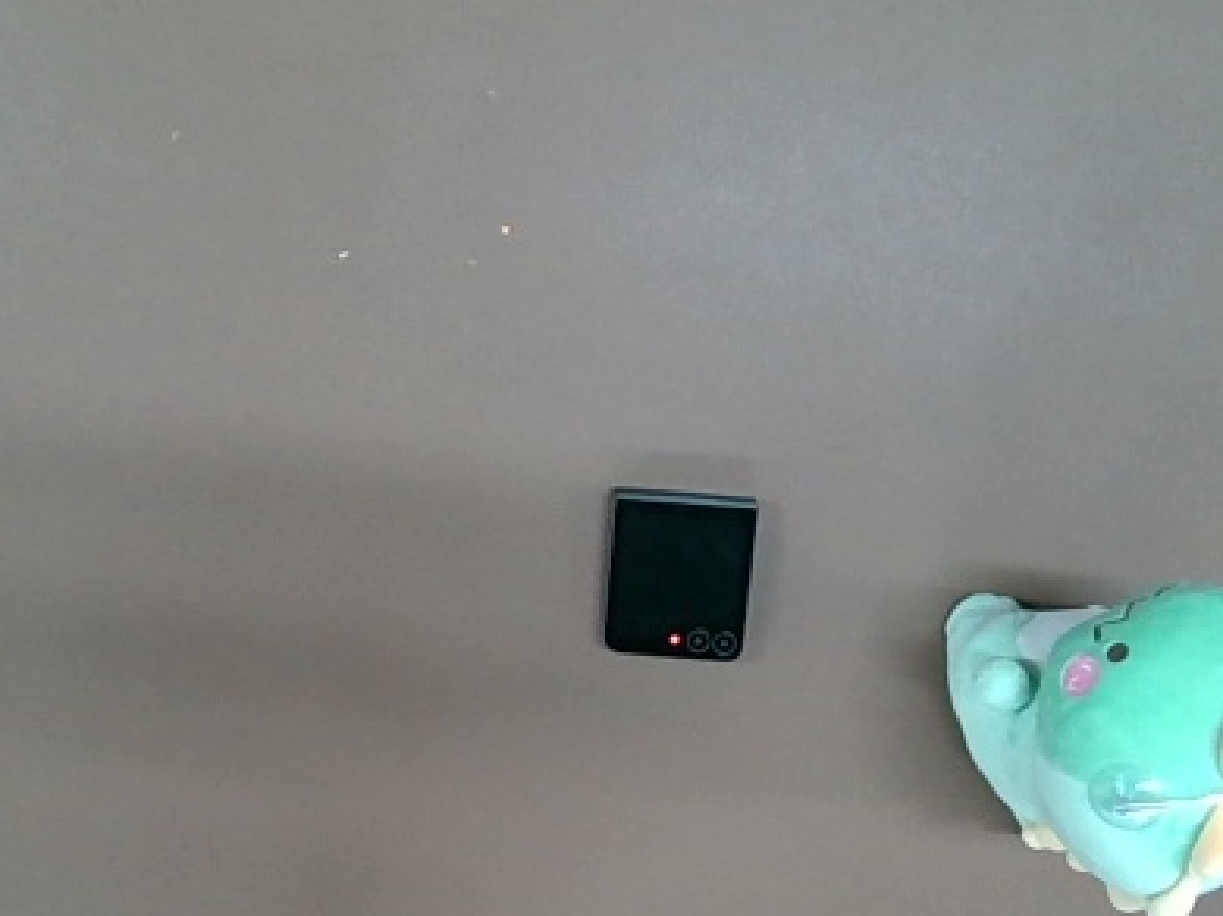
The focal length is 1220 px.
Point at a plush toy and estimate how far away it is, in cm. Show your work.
Pixel: (1139, 729)
Opposite edges: (1130, 605), (1140, 909)
Apparent span = √((1140 - 1130)² + (909 - 605)²) = 304 px
Physical span ≈ 12.1 cm
Distance from the camera = focal length × physical span / apparent span = 1220 × 12.1 / 304 = 48.6 cm
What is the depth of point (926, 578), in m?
0.61
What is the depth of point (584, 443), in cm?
60.8
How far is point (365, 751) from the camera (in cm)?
65.3
